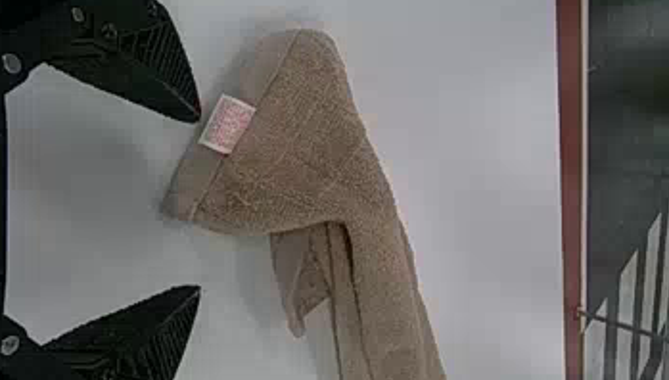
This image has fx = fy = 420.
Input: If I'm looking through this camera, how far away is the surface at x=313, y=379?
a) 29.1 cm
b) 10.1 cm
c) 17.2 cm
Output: a
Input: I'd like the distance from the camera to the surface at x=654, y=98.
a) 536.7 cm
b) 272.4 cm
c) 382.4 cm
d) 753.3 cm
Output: c
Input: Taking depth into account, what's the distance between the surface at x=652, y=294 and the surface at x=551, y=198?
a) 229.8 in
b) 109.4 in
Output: a
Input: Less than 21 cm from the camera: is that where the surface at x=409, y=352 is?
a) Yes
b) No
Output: b
